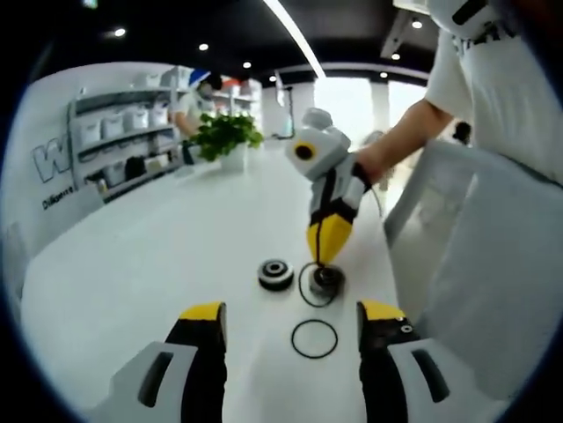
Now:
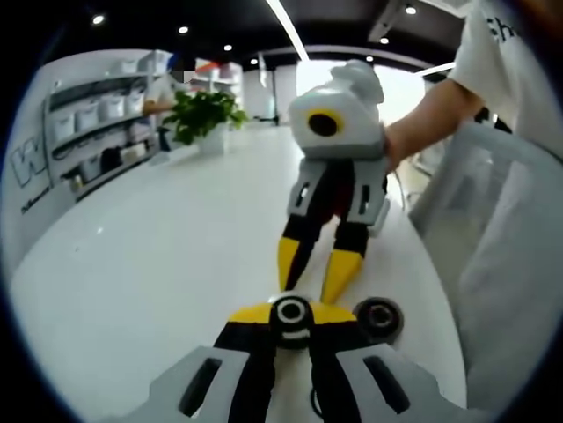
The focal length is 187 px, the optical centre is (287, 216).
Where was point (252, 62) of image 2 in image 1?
[271, 79]
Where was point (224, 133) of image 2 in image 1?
[244, 152]
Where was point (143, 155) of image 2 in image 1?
[167, 166]
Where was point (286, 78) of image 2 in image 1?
[303, 96]
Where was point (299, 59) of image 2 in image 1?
[316, 76]
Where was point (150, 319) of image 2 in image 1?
[184, 276]
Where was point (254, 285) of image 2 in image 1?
[257, 257]
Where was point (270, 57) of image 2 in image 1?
[288, 75]
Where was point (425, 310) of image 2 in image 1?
[373, 282]
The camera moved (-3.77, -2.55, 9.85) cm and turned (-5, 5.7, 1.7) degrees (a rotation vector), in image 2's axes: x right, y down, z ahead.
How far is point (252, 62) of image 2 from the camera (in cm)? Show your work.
In image 1: (271, 79)
Lens distortion: too large to triangulate
Estimated depth ≈ 377.8 cm
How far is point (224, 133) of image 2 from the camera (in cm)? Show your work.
In image 1: (244, 152)
Lens distortion: too large to triangulate
Estimated depth ≈ 69.1 cm
